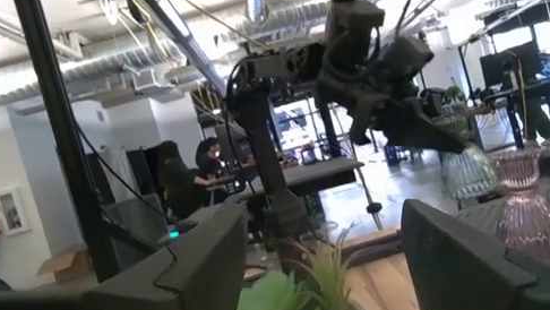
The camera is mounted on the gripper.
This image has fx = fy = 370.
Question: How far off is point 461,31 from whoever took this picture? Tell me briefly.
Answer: Depth: 4.979 m.

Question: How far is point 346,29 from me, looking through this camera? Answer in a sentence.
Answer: Its depth is about 0.424 m.

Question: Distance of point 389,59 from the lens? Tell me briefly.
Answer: Around 0.421 m.

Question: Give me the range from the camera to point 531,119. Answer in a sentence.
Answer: That's 4.030 m.

